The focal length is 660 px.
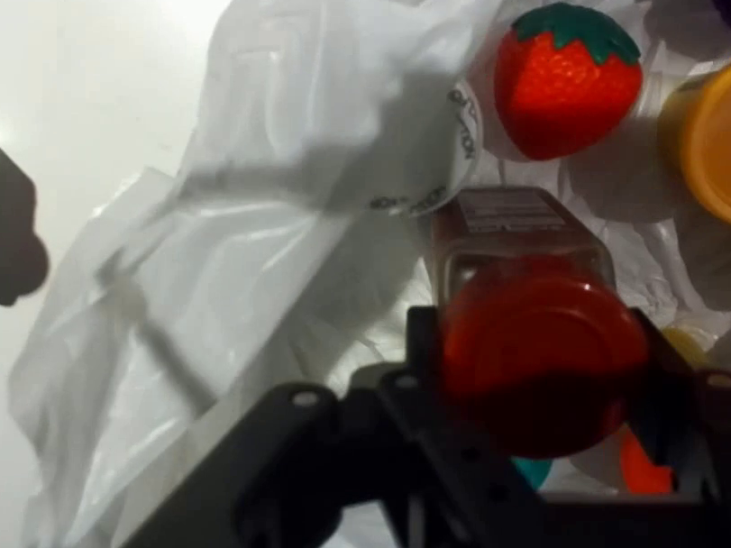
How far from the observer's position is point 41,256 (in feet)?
0.901

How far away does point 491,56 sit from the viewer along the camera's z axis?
0.221 metres

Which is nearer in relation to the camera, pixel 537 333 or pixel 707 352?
pixel 537 333

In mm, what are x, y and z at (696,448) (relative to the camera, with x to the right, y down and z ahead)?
(55, 29, 108)

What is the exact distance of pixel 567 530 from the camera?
81 millimetres

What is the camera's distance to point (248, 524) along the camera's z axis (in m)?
0.091

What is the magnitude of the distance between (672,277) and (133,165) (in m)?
0.208

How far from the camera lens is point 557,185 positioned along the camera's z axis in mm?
237

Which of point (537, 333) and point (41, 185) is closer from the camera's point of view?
point (537, 333)

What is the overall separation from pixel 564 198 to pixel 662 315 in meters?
0.059

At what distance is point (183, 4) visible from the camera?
236 mm

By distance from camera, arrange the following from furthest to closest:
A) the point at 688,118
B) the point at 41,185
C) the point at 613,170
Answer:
1. the point at 41,185
2. the point at 613,170
3. the point at 688,118

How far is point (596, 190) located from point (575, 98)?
2.06 inches

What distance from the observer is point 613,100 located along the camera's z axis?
0.637 ft

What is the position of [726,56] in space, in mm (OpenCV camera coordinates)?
(124, -75, 218)

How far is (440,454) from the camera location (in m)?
0.096

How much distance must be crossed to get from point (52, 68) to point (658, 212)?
0.228 meters

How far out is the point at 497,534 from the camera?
7.9 centimetres

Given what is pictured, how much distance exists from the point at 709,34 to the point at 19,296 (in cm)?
28.2

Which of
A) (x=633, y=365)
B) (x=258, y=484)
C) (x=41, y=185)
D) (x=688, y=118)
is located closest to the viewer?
(x=258, y=484)

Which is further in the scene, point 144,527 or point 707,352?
point 707,352

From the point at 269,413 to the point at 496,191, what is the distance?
0.363ft

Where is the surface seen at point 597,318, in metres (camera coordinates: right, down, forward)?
(0.048, 0.009, 0.133)
